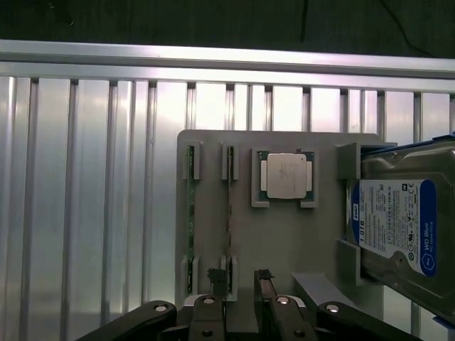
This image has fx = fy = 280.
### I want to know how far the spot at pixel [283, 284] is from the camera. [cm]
about 27.6 cm

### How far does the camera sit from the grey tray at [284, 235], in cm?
about 27.8 cm

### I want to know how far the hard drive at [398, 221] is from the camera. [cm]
about 19.6 cm

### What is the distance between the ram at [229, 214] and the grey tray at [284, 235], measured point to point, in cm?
about 6.0 cm

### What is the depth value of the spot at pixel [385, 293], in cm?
about 28.8 cm

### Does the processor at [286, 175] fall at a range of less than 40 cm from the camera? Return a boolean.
true

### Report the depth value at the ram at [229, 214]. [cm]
about 27.1 cm

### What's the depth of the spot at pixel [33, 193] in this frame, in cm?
about 27.8 cm

